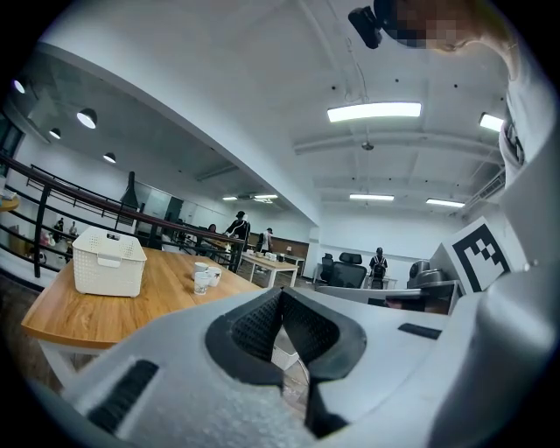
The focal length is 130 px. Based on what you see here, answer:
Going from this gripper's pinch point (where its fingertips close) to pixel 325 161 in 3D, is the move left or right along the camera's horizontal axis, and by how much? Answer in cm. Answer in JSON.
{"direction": "right", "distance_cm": 119.6}

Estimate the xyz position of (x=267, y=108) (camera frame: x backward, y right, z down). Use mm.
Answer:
(-2059, -236, -2227)

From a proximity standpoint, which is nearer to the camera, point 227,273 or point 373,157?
point 227,273

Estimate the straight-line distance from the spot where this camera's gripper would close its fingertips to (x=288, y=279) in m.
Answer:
4.386

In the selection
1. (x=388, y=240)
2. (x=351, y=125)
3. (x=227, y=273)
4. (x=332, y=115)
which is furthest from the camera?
(x=388, y=240)

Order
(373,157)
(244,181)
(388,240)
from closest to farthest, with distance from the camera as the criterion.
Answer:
(373,157) < (388,240) < (244,181)

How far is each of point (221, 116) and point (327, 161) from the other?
2703mm

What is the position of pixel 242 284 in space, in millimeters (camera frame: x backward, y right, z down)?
(-784, -236, 398)

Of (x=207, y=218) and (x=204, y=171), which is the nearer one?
(x=204, y=171)

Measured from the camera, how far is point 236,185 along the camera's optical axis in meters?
5.886

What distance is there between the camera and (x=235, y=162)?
6.206ft

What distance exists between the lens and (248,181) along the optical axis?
5332mm

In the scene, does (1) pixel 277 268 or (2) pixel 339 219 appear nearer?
(1) pixel 277 268

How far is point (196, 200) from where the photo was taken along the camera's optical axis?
559.3 centimetres

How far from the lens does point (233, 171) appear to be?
474.5 centimetres

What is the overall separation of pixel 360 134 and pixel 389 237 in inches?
135.58

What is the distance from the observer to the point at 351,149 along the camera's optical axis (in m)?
2.546

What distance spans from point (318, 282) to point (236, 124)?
496.7 cm

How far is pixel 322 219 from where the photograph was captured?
5.050 m

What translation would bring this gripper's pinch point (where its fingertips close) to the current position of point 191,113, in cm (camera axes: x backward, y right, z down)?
(-99.3, -105.0, -135.2)

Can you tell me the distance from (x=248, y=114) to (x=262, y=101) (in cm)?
50.7

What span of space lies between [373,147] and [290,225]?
170.40 inches

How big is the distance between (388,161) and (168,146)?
671.0 centimetres

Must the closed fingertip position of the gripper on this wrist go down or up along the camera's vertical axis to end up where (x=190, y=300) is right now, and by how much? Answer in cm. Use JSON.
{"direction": "down", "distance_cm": 25.2}

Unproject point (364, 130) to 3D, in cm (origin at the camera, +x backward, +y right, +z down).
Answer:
(-202.2, 168.2, -183.2)

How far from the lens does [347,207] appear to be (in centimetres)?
464.8

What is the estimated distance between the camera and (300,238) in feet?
17.325
